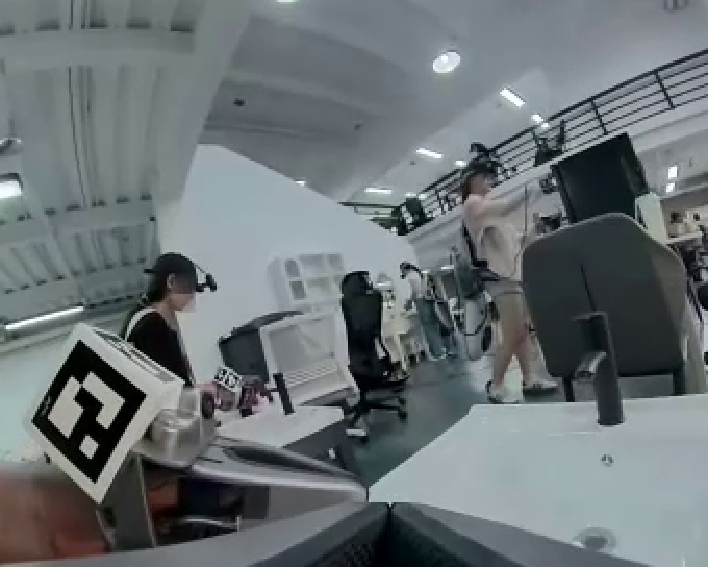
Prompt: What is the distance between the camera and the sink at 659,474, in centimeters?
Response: 22 cm from the camera.

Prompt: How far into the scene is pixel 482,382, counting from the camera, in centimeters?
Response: 250 cm, roughly.

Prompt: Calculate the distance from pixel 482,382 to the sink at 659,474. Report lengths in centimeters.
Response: Estimated: 249 cm.

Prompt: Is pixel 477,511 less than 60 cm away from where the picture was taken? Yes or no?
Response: Yes.

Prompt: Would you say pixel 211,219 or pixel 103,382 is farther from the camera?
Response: Pixel 211,219 is further.

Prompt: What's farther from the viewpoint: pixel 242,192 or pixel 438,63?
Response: Pixel 438,63, by depth.

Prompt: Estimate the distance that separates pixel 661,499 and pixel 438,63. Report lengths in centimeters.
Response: Approximately 660 cm.

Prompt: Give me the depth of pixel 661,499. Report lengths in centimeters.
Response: 19 cm, roughly.

